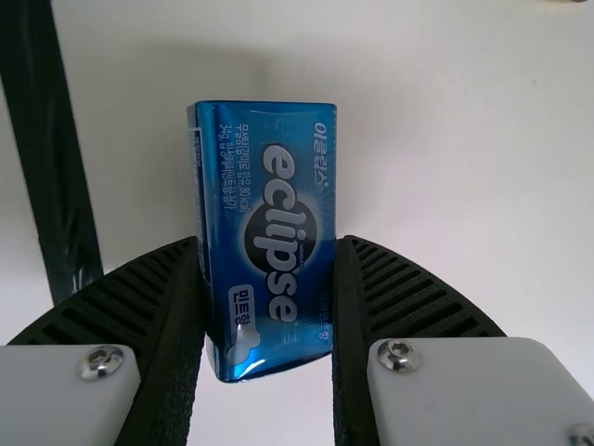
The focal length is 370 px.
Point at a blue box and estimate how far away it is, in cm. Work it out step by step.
Location: (263, 155)
Edge pixels: (261, 102), (261, 374)
Size in the image = 374 - 102 = 272 px
Real size ≈ 7.2 cm
Depth = focal length × real size / size in the image = 370 × 7.2 / 272 = 9.8 cm
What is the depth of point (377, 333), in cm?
7.5
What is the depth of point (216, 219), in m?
0.090
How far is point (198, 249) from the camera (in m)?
0.102
